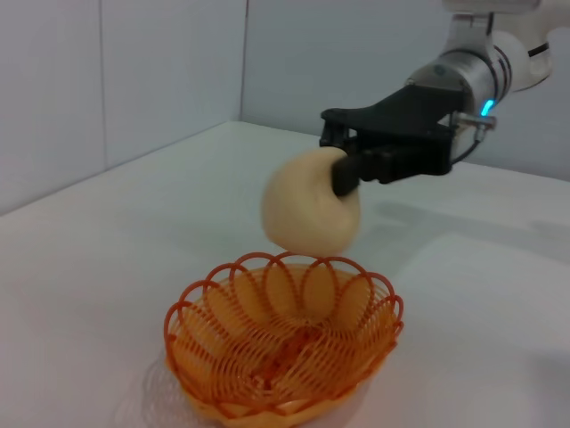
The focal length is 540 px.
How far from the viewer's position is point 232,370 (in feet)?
1.100

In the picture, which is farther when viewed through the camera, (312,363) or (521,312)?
(521,312)

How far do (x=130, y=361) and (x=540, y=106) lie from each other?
0.741 metres

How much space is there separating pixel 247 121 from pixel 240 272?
0.640 m

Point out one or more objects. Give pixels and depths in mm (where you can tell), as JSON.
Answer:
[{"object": "pastry", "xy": [303, 215]}, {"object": "basket", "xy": [283, 342], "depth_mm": 364}]

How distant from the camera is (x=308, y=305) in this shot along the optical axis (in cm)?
40.8

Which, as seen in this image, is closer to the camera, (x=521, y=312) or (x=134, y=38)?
(x=521, y=312)

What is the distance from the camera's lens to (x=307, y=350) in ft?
1.176

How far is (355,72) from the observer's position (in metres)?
0.901

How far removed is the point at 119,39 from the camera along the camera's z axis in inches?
25.03

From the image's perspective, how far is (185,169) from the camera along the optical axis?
28.02 inches

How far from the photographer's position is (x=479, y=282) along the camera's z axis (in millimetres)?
516

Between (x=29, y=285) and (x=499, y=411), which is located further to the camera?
(x=29, y=285)

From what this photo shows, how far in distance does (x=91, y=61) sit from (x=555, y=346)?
0.530m

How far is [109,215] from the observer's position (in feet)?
1.825

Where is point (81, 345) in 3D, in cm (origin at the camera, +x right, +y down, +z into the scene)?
(-13.2, 8.7, 36.7)

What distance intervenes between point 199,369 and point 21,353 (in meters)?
0.121

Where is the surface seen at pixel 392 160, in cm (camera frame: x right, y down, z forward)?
(7.2, -3.6, 34.7)
